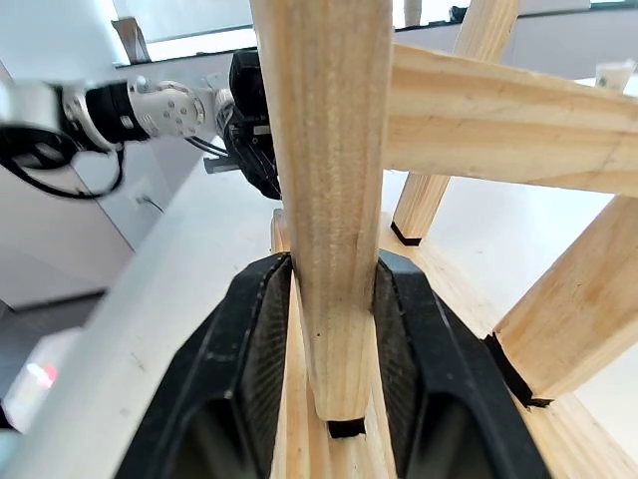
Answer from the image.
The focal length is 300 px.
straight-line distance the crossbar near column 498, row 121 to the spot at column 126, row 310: 33.5 cm
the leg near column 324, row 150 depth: 7.1 cm
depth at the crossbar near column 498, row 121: 9.0 cm
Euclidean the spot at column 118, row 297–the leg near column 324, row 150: 33.3 cm
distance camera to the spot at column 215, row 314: 6.7 cm
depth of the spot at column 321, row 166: 7.3 cm
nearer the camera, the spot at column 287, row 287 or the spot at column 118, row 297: the spot at column 287, row 287
